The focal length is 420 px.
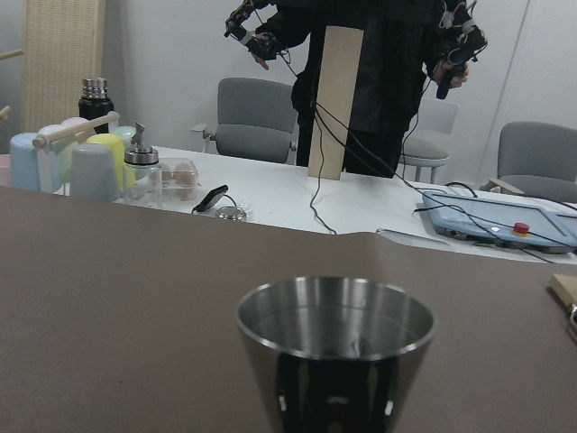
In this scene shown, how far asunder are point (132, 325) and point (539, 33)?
2536 millimetres

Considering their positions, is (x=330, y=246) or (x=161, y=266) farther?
(x=330, y=246)

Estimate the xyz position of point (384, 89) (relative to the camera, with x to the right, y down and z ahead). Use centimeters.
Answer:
(30.6, -41.4, 134.3)

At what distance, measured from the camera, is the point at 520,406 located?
0.337 m

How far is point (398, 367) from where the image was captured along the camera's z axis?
16.9cm

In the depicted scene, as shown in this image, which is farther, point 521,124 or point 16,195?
point 521,124

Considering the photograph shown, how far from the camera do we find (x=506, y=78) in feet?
7.427

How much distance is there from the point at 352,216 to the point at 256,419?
69.6cm

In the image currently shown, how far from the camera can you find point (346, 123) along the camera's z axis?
1133 millimetres

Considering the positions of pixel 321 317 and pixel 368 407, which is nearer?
pixel 368 407

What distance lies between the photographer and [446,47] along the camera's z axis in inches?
44.82

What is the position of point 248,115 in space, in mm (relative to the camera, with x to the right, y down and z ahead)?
(-221, -567, 2290)

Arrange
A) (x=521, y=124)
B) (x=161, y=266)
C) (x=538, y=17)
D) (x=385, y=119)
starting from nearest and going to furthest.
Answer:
(x=161, y=266), (x=385, y=119), (x=521, y=124), (x=538, y=17)

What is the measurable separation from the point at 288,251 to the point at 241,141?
6.024ft

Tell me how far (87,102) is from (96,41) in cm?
151.6

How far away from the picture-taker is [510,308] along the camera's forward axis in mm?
471

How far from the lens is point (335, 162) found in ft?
3.848

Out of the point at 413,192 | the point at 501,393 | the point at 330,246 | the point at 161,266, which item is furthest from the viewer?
the point at 413,192

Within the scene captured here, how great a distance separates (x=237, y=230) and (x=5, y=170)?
43.9 centimetres

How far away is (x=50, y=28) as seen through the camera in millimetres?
2093

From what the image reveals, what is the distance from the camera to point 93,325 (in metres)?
0.369

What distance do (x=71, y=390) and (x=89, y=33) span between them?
225.2 centimetres

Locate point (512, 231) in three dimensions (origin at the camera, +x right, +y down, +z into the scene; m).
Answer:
(0.470, 0.026, 0.881)
